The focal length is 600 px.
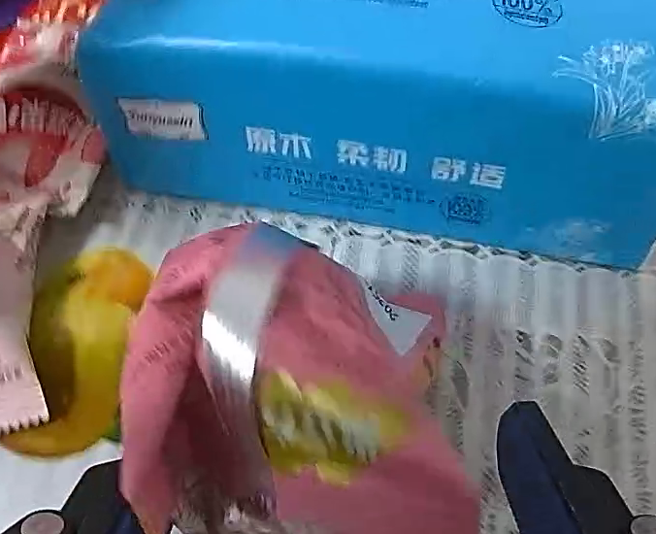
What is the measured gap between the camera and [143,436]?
0.083 meters

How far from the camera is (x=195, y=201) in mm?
174

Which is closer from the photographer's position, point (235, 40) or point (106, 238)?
point (235, 40)

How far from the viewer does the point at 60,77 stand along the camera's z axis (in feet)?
0.578

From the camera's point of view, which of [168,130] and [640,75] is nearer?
[640,75]

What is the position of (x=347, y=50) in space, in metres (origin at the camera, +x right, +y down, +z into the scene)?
(0.004, -0.045, 0.120)

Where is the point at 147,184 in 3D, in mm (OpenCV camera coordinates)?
(-53, -24, 171)

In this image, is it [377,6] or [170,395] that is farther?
[377,6]

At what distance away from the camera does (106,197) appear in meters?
0.177

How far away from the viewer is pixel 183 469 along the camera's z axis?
90mm

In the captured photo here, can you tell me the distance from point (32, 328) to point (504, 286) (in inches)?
5.16

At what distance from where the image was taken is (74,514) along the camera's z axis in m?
0.080

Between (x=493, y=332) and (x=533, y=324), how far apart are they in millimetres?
11

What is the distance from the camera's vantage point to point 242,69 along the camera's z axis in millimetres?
128

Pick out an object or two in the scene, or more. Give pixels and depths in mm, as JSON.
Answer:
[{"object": "blue tissue pack", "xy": [392, 73], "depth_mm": 120}, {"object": "pink snack packet", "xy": [293, 402], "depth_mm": 84}]

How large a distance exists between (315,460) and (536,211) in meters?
0.089

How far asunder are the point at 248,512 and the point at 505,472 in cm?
4.8

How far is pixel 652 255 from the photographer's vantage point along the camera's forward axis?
0.510 feet
